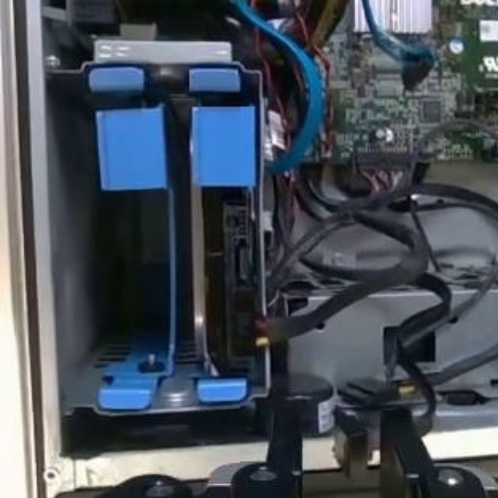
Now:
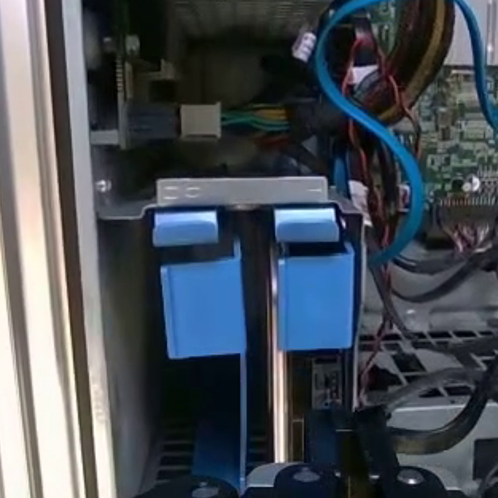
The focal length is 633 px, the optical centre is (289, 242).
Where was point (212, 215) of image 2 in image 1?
[139, 71]
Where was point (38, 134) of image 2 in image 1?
[5, 92]
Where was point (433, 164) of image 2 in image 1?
[351, 118]
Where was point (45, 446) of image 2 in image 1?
[0, 383]
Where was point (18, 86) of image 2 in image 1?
out of view
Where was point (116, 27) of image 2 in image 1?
out of view
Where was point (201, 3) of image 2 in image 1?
out of view
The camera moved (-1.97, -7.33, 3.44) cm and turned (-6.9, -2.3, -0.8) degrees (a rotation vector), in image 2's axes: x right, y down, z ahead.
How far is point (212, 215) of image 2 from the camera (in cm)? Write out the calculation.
Same point in image 1: (139, 71)
Lens distortion: small
Corrected for the turn = (139, 71) rotated by (6.9, 2.3, 0.8) degrees = (163, -14)
Disparity in y = -14 − 215 = -229 px
Pixels from centre = -14 − 242 = -256 px
Depth = (focal length × move down − pixels from centre × move ahead) ÷ disparity = (633 × (-7.33) − (-256) × 3.44) ÷ (-229) = (-4639.89 − (-880.64)) ÷ (-229) = -3759.25 ÷ (-229) = 16.4 cm
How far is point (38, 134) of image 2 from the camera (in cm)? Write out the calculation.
Same point in image 1: (5, 92)
Lens distortion: small
Corrected for the turn = (5, 92) rotated by (6.9, 2.3, 0.8) degrees = (28, 8)
Disparity in y = 8 − 134 = -126 px
Pixels from centre = 8 − 242 = -234 px
Depth = (focal length × move down − pixels from centre × move ahead) ÷ disparity = (633 × (-7.33) − (-234) × 3.44) ÷ (-126) = (-4639.89 − (-804.96)) ÷ (-126) = -3834.93 ÷ (-126) = 30.4 cm
